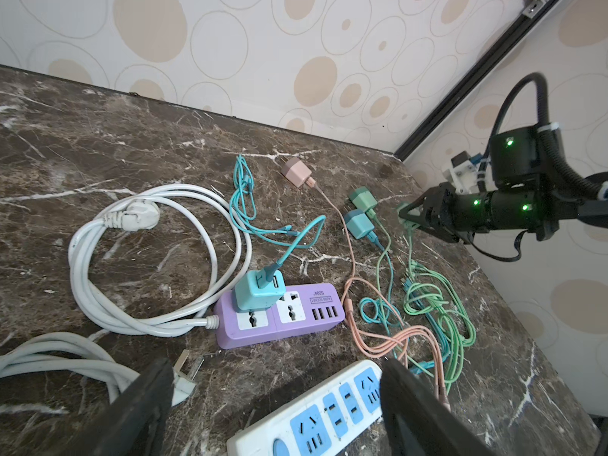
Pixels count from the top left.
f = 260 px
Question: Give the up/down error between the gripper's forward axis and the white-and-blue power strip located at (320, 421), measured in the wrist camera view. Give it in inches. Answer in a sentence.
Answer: You need 7.0 in down.

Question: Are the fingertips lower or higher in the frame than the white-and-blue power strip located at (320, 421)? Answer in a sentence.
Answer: The fingertips are higher in the frame.

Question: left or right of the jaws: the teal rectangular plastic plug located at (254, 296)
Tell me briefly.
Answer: Looks like left.

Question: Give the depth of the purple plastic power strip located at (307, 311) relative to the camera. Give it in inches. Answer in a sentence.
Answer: The purple plastic power strip located at (307, 311) sits about 12.1 in away.

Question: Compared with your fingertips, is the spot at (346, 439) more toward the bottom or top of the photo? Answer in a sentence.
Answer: The spot at (346, 439) is nearer the bottom of the photo than the fingertips.

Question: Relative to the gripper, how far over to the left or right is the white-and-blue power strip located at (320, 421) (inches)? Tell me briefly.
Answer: 1.8 in to the right, more or less.

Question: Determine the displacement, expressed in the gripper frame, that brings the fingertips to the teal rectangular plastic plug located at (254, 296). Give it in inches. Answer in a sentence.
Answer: The fingertips will meet the teal rectangular plastic plug located at (254, 296) after a gripper-frame move of 0.7 in to the left, 2.9 in down and 4.9 in forward.

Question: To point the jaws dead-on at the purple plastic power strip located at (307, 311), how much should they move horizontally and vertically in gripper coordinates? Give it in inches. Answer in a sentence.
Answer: To line the gripper up with the purple plastic power strip located at (307, 311) in its own frame, it should move 1.7 in to the right and 5.2 in down.

